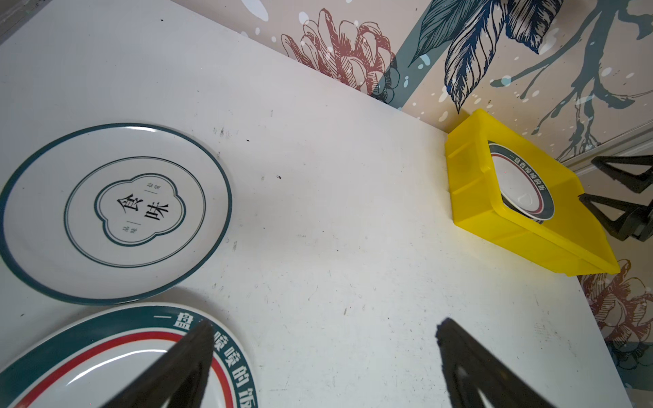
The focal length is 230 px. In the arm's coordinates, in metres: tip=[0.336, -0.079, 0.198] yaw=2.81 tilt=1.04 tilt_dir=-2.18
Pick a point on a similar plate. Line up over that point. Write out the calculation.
Similar plate: at (106, 371)
Where the gripper would land: (247, 335)
Offset right in the picture ≈ -0.107 m
Offset up in the picture ≈ -0.023 m
Picture right, in the arm's axes = (cos(yaw), sin(yaw)) = (cos(2.81), sin(2.81)) = (-0.946, 0.326)
Picture up, in the arm's axes = (-sin(yaw), cos(yaw)) = (-0.326, -0.946)
Move = offset right × picture right + offset up × picture up = -0.107 × (-0.946, 0.326) + (-0.023) × (-0.326, -0.946) = (0.109, -0.013) m
Goal = tip + move = (0.336, -0.079) + (0.109, -0.013) = (0.445, -0.092) m
Length of the move = √(0.109² + (-0.013)²) = 0.110 m
Lined up to begin with (within 0.02 m)? 0.110 ≥ 0.02, so no
